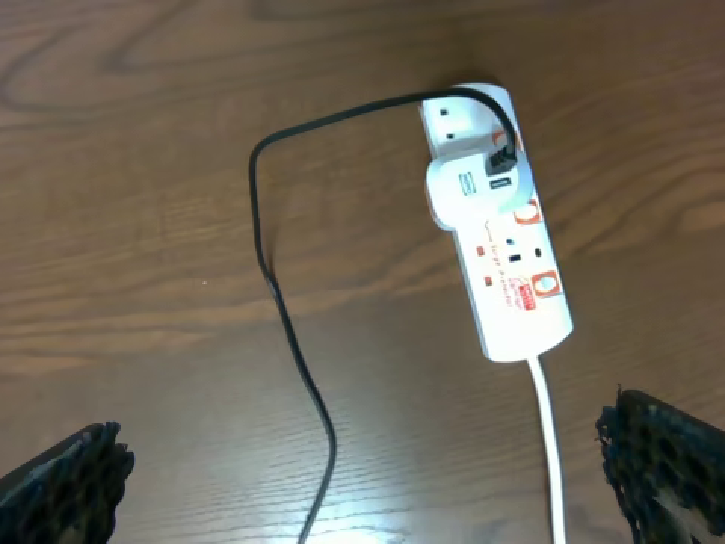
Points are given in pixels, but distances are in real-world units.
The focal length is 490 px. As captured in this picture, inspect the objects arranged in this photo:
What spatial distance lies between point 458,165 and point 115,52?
30.7 cm

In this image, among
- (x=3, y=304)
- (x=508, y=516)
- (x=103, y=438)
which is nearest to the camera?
(x=103, y=438)

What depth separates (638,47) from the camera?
38.7 cm

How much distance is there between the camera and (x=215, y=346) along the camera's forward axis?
0.388m

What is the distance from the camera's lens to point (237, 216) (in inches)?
15.48

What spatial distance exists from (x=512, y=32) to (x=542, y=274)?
0.645ft

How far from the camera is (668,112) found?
38.3 cm

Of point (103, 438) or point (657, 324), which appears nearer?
point (103, 438)

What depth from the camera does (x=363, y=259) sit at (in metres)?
0.387

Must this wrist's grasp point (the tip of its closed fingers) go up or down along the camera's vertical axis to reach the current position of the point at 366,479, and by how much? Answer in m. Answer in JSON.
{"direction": "down", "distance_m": 0.126}

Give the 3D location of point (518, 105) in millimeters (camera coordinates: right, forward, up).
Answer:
(123, 388, 132)

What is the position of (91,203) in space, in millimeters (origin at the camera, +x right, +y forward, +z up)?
(-227, 399, 57)

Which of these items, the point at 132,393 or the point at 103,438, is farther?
the point at 132,393

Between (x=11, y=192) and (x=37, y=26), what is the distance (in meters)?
0.147

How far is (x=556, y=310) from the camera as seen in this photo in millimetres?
352

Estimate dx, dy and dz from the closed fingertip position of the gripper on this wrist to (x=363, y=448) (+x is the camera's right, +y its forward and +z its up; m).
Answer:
(0.004, 0.284, -0.101)

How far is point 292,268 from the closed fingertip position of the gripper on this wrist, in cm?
30.1

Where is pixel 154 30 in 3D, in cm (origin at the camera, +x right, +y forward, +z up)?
(-17.6, 40.5, 20.4)

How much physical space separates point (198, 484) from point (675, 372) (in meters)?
0.376

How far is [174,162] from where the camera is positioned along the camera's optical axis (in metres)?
0.398

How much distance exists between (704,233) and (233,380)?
1.245 ft

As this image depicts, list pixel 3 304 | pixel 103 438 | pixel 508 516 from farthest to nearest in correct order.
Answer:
pixel 3 304 > pixel 508 516 > pixel 103 438

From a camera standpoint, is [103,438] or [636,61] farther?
[636,61]

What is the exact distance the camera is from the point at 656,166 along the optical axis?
1.251 feet

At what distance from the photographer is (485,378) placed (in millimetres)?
378

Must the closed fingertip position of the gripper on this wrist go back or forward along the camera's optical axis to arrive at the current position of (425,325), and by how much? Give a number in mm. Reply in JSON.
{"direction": "forward", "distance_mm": 287}

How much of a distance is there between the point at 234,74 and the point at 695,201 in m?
0.376
